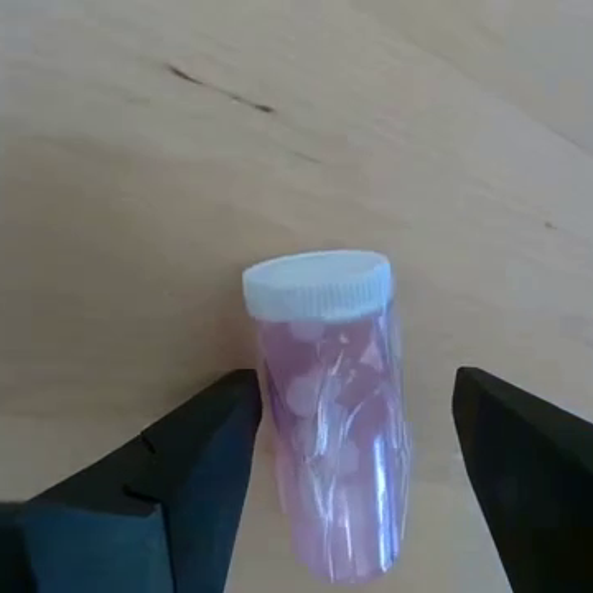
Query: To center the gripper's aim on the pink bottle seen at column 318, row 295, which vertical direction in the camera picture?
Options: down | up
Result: up
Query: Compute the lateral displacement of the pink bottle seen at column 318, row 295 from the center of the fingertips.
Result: Left by 0.7 centimetres.
